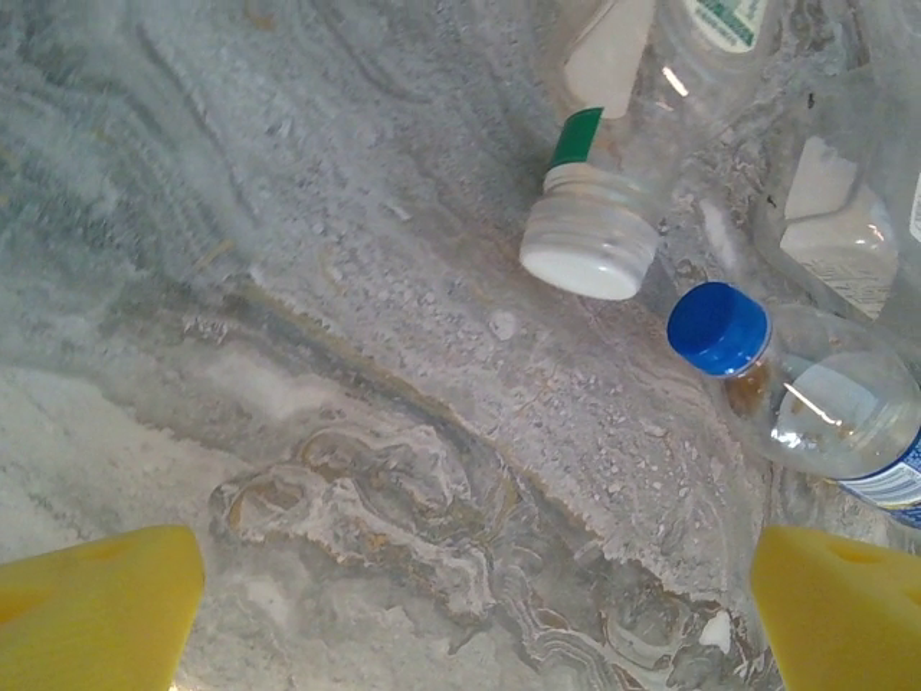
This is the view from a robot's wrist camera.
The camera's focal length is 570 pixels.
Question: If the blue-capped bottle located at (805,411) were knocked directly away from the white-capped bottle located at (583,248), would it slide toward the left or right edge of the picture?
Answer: right

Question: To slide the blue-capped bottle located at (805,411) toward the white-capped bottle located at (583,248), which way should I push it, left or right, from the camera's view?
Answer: left

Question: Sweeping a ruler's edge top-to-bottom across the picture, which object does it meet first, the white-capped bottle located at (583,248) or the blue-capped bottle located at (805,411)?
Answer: the white-capped bottle

